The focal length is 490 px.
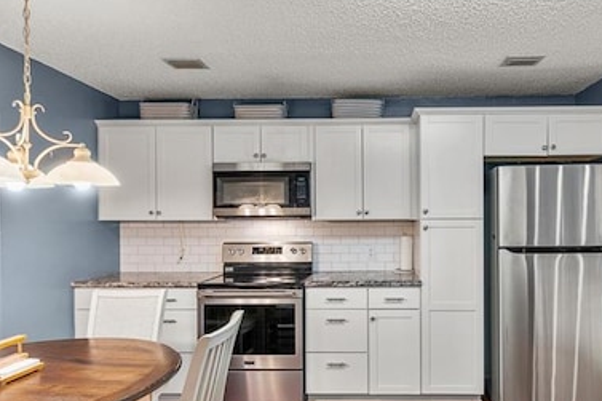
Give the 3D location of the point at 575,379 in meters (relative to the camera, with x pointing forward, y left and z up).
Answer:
(3.03, -1.85, -1.20)

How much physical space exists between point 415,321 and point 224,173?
75.5 inches

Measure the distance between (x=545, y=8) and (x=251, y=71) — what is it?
78.1 inches

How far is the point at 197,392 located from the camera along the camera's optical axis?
1696 mm

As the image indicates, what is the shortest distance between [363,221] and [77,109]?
2.34 m

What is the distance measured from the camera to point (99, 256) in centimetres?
423

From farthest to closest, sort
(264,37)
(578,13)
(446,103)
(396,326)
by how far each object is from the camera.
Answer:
(446,103)
(396,326)
(264,37)
(578,13)

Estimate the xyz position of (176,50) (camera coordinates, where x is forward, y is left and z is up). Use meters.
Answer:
(3.26, 0.75, 0.93)

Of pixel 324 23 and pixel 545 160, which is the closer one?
pixel 324 23

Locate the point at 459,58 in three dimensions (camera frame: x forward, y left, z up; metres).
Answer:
(3.19, -1.05, 0.93)

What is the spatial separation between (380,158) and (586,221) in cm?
160

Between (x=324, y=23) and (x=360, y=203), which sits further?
(x=360, y=203)

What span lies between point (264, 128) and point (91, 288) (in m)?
1.75

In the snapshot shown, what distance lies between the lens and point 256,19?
2729 millimetres

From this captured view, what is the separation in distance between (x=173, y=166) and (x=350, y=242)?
5.17 ft

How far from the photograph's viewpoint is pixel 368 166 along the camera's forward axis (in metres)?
3.95

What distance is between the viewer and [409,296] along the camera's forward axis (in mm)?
3509

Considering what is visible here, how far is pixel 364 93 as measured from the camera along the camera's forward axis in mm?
4100

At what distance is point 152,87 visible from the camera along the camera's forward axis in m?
4.13

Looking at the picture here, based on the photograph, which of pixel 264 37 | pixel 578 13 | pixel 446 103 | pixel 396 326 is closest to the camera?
pixel 578 13

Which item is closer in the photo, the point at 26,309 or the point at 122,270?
the point at 26,309

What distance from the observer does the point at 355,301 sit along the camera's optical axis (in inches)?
141

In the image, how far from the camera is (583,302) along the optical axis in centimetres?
305
